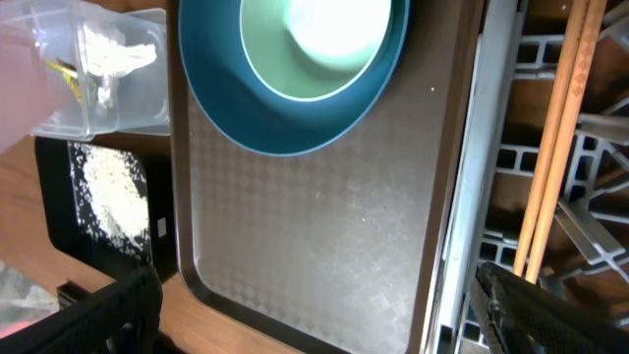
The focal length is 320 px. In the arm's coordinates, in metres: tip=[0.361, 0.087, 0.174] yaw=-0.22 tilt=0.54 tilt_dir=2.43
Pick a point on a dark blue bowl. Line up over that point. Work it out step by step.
Dark blue bowl: pixel (280, 127)
Spot straight below the gripper: (420, 182)
Gap right in the picture ~ -0.122 m
Gap up in the picture ~ 0.040 m
Picture right, in the arm's axes = (cos(yaw), sin(yaw)) = (cos(-0.22), sin(-0.22)) = (0.976, -0.218)
Picture up, in the arm's axes = (-sin(yaw), cos(yaw)) = (0.218, 0.976)
Move = gap right * picture right + gap up * picture up = -0.122 * (0.976, -0.218) + 0.040 * (0.218, 0.976) = (-0.110, 0.066) m
New position = tip + move = (0.361, 0.087) + (-0.110, 0.066) = (0.251, 0.153) m
Distance to move = sqrt((-0.110)**2 + 0.066**2) = 0.128 m
Already lined up (within 0.02 m)? 0.128 >= 0.02, so no
